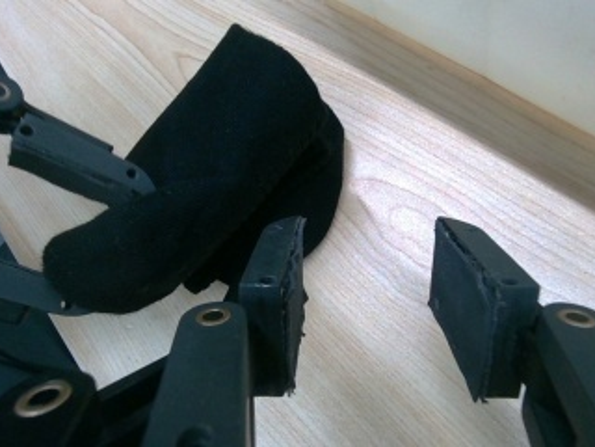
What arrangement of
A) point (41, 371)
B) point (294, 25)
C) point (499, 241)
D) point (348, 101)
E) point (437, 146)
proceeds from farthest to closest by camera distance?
point (41, 371), point (294, 25), point (348, 101), point (437, 146), point (499, 241)

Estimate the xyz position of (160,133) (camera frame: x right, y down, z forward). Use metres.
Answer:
(-0.046, -0.030, 0.140)

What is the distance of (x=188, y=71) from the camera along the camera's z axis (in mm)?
214

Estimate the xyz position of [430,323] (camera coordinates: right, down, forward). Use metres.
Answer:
(0.045, 0.033, 0.132)

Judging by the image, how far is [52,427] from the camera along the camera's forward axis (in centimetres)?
5.2

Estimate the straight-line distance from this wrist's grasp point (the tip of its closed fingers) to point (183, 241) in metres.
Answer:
0.054

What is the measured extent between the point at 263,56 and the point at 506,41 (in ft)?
0.263

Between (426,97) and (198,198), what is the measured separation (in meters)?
0.101

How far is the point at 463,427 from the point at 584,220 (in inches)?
3.06

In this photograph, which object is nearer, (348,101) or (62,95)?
(348,101)

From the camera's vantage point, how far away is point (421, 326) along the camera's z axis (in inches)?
5.22

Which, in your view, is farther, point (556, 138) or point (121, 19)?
point (121, 19)

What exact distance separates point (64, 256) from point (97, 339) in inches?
2.86

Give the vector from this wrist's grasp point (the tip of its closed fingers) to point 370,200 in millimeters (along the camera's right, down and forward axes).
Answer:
(10, -15, 44)

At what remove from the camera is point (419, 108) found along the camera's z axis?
6.35 inches

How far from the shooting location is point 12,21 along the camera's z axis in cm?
28.7

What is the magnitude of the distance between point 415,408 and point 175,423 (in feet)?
0.317

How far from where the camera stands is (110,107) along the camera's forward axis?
0.732 feet

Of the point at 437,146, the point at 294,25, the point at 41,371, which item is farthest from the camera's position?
the point at 41,371

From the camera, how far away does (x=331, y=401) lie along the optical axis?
13.3 cm

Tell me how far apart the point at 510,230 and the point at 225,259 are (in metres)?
0.103

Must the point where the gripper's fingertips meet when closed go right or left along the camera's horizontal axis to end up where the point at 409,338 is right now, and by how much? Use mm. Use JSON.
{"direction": "right", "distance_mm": 19}

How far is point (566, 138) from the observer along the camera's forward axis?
0.137 metres

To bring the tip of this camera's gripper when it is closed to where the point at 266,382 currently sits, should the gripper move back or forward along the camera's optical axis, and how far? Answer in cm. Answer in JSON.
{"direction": "back", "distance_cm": 3.5}

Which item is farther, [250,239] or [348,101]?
[348,101]

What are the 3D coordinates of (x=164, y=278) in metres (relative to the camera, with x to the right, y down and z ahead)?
(-0.039, 0.016, 0.123)

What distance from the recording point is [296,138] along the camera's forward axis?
13.6cm
